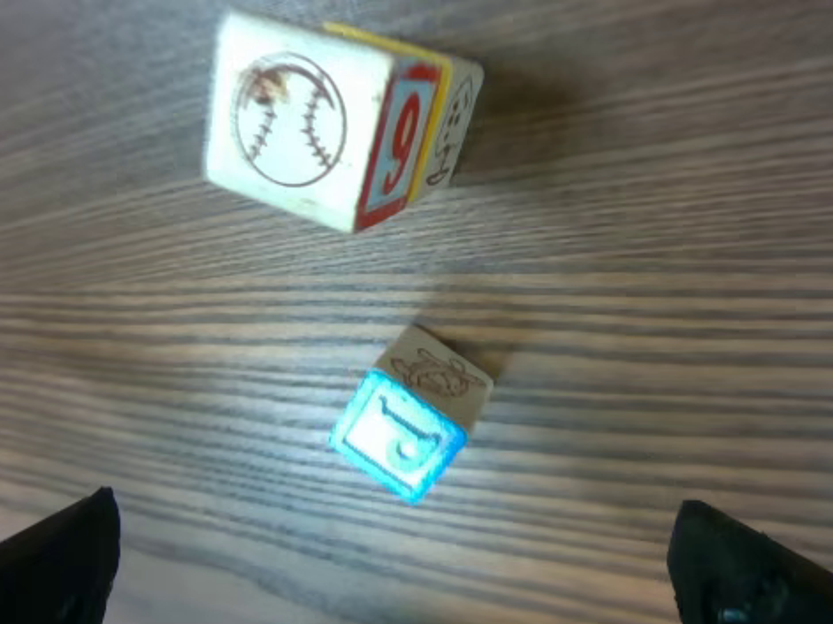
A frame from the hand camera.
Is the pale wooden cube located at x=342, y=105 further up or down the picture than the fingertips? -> up
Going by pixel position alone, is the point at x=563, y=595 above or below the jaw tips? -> below
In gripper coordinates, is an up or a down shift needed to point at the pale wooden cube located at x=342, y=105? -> up
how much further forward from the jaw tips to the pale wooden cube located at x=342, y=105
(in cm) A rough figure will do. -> approximately 2 centimetres
